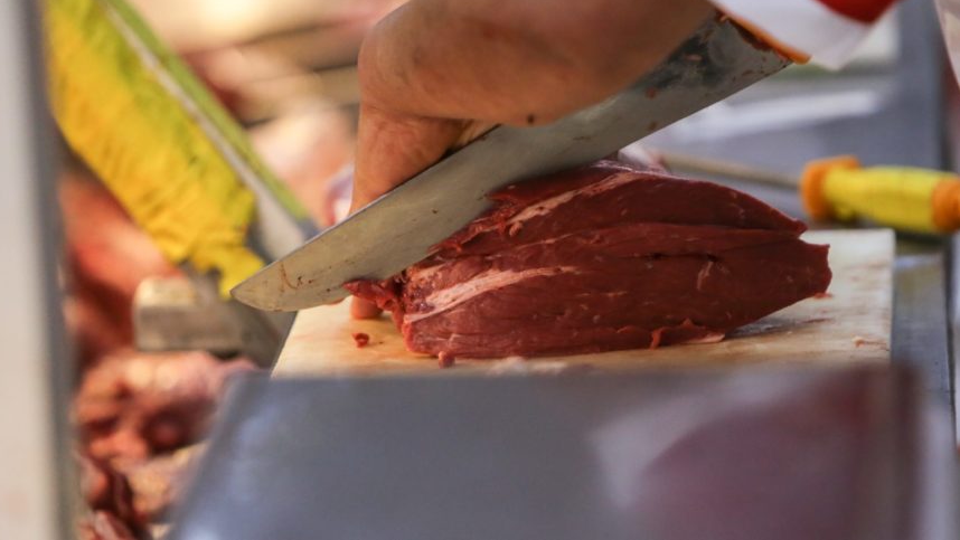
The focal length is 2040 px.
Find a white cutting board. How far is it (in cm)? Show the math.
Pixel: (761, 340)
Opposite edges: (278, 359), (890, 306)
Apparent size = sqrt((890 - 278)^2 + (359 - 306)^2) = 614 px
Real size: about 30.1 cm
Distance = focal length * real size / apparent size = 2040 * 30.1 / 614 = 100.0 cm
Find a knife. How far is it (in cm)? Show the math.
Pixel: (504, 167)
Opposite edges: (241, 300), (758, 43)
Apparent size = sqrt((758 - 241)^2 + (300 - 43)^2) = 577 px
Real size: about 26.6 cm
Distance = focal length * real size / apparent size = 2040 * 26.6 / 577 = 94.0 cm
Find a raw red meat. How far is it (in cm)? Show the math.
Pixel: (603, 270)
Opposite edges: (356, 294), (825, 247)
Apparent size = sqrt((825 - 356)^2 + (294 - 247)^2) = 471 px
Real size: about 22.3 cm
Distance = focal length * real size / apparent size = 2040 * 22.3 / 471 = 96.6 cm
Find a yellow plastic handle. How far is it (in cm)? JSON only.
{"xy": [888, 197], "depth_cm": 119.8}
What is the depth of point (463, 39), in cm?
78.6
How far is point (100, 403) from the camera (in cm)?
110.7
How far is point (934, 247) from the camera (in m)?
1.19
